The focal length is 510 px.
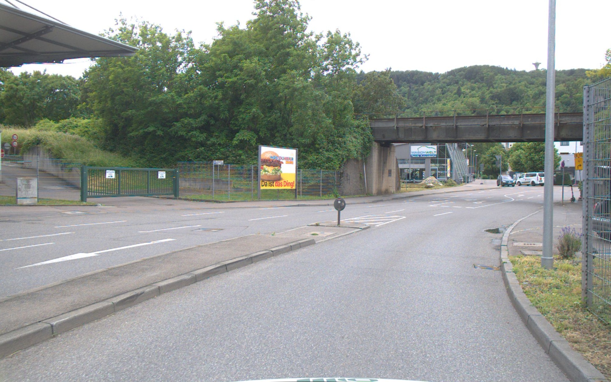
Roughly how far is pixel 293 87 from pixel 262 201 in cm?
1060

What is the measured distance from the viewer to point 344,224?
57.5 ft

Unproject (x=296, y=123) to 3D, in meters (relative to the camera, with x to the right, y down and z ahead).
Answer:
(-1.11, -4.79, 40.50)

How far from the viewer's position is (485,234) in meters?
16.2

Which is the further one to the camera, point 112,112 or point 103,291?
point 112,112

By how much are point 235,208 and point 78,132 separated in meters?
33.4

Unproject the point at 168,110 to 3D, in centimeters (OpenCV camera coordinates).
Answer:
(-1117, -579, 4048)

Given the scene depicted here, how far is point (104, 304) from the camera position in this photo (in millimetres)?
5736

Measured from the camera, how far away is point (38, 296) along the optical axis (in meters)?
6.02

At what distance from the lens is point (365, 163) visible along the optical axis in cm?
4385

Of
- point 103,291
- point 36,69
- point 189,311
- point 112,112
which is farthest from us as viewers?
point 36,69

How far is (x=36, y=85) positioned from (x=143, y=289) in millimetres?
82260

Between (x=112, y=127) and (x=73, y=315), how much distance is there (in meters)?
47.9

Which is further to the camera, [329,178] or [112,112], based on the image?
[112,112]

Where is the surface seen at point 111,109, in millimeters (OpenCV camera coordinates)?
(-18562, -7015, 48036)

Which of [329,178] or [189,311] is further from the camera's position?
[329,178]

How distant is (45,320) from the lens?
5.03m

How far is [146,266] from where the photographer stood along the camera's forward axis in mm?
8238

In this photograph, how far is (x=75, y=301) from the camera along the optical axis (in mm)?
5849

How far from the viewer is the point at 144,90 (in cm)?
4225

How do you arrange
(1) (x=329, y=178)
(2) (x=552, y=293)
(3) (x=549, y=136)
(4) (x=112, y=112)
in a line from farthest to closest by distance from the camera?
(4) (x=112, y=112) > (1) (x=329, y=178) > (3) (x=549, y=136) > (2) (x=552, y=293)

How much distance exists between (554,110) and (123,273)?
24.3 ft

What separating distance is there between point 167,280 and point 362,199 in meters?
32.5
